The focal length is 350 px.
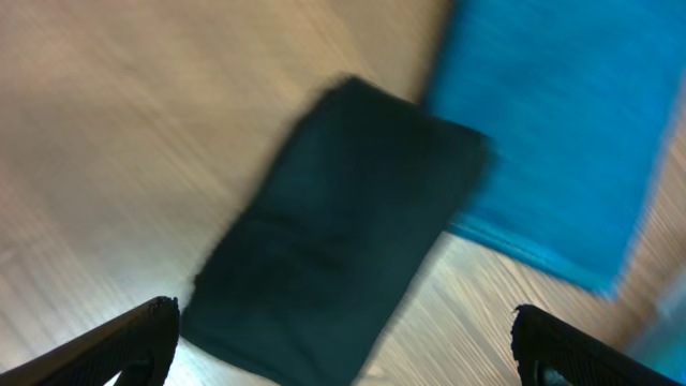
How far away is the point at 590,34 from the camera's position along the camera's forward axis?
0.940 ft

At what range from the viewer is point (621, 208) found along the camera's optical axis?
0.292 meters

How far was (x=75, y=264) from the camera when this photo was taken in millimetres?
270

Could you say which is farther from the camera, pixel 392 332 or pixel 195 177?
pixel 392 332

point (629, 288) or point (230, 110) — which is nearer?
point (230, 110)

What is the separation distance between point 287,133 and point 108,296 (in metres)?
0.194

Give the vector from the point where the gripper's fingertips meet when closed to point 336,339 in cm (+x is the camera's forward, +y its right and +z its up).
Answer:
(18.8, -0.6, -8.5)

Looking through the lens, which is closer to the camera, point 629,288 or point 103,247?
point 103,247

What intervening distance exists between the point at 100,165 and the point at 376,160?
219 millimetres

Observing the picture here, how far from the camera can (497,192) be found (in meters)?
0.278

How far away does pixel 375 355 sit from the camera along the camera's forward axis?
0.308 meters

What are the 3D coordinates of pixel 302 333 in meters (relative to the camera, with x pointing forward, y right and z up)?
(0.278, -0.034, -0.112)

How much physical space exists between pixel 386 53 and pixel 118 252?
28.3cm

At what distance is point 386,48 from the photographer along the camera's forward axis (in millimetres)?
317

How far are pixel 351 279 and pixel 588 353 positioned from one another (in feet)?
0.688

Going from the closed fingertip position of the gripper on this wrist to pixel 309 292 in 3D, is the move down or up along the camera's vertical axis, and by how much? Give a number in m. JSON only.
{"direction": "down", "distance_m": 0.043}

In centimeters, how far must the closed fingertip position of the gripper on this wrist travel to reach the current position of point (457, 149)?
18.3

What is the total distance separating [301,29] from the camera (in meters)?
0.305

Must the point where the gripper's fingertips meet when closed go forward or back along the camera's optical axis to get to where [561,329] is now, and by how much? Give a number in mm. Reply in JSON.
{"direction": "back", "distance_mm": 19}

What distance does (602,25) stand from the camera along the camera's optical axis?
0.286m

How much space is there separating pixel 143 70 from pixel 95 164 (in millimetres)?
85

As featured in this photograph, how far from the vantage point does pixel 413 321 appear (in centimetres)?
31.5

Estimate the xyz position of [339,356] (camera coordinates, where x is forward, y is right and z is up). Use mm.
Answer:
(289, -4, -135)

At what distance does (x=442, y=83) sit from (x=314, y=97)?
0.108 m

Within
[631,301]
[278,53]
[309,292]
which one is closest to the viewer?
[309,292]

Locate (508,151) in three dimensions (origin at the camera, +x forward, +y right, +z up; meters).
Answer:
(0.280, 0.132, 0.034)

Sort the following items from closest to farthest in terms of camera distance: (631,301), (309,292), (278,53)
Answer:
(309,292), (278,53), (631,301)
